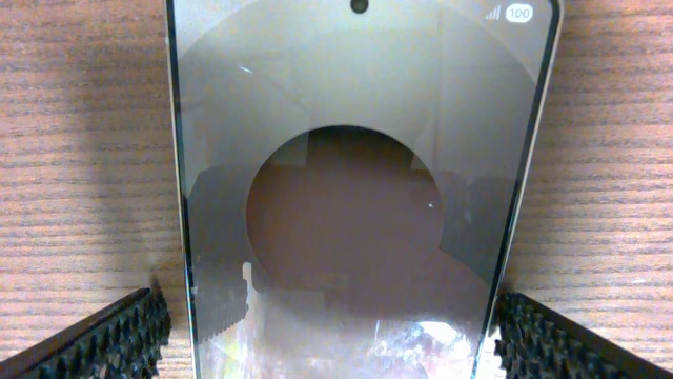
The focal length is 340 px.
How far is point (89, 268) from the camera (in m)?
0.093
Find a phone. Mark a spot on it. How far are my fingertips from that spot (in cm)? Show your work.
Where the fingertips would meet: pixel (335, 311), depth ≈ 9.5 cm
Phone: pixel (359, 103), depth ≈ 7.6 cm
Forward = object depth - fingertip depth = 7.6 - 9.5 = -1.9 cm
Right of the fingertips ≈ 0.5 cm
Down from the fingertips ≈ -5.3 cm
Straight-line distance = √(forward² + right² + down²) = √((-1.9)² + 0.5² + (-5.3)²) = 5.7 cm
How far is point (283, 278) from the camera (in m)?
0.090
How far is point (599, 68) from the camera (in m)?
0.077
